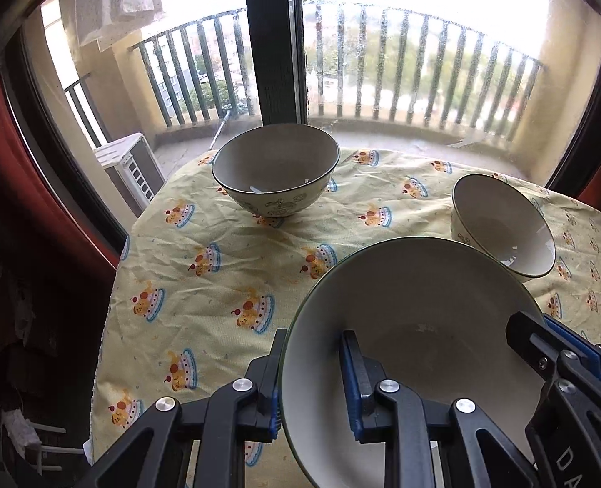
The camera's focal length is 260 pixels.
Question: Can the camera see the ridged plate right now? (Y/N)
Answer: N

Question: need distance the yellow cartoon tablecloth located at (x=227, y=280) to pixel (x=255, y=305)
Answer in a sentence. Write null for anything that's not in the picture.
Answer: It comes to 4.0 centimeters.

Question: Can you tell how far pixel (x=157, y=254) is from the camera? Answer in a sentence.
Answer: I'd say 25.7 centimeters.

